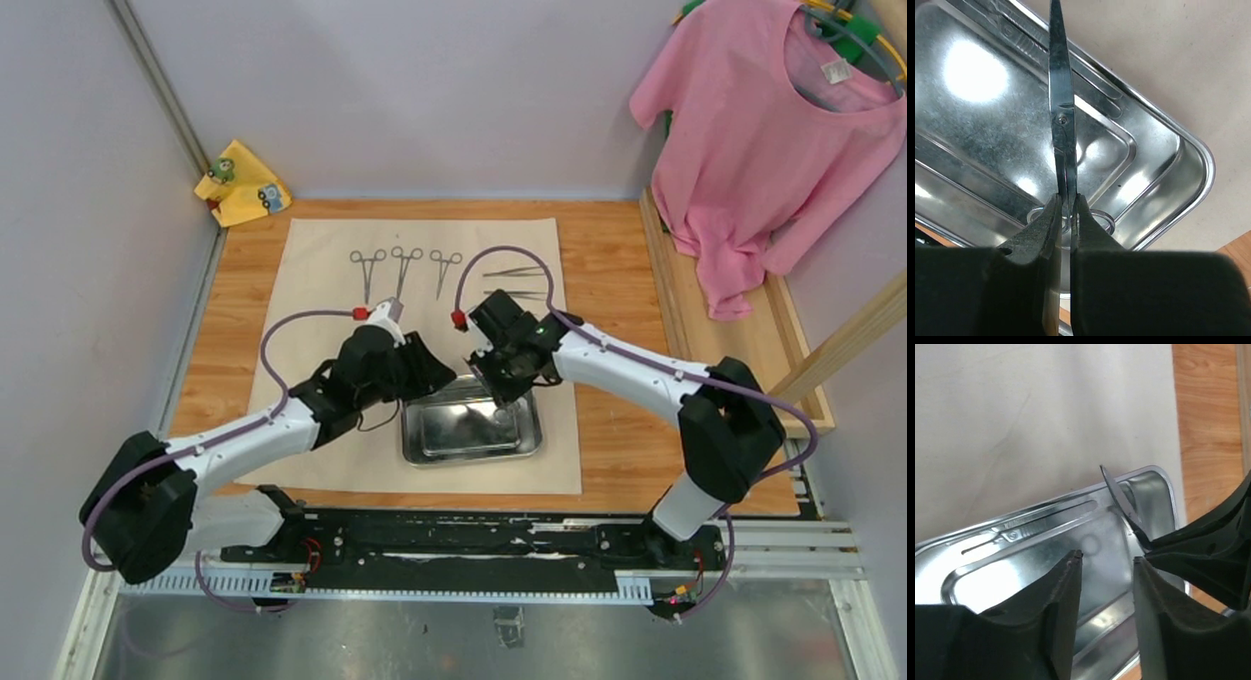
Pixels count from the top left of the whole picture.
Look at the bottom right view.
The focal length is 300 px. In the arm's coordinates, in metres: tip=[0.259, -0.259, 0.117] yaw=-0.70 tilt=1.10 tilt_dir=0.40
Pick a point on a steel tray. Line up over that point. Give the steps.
Steel tray: pixel (1035, 521)
Going straight down, the gripper lands at: (1016, 550)
Offset right in the picture ≈ 0.014 m
Offset up in the picture ≈ 0.024 m
Picture right, in the arm's axes = (cos(yaw), sin(yaw)) = (cos(-0.70), sin(-0.70)) = (0.765, -0.644)
Picture up, in the arm's axes = (-sin(yaw), cos(yaw)) = (0.644, 0.765)
Move = offset right · picture right + offset up · picture up = 0.014 · (0.765, -0.644) + 0.024 · (0.644, 0.765) = (0.026, 0.009) m
New position = tip + move = (0.259, -0.259) + (0.026, 0.009) = (0.285, -0.250) m
Length of the move = √(0.026² + 0.009²) = 0.028 m
Lined up to begin with (within 0.02 m)? 0.028 ≥ 0.02, so no
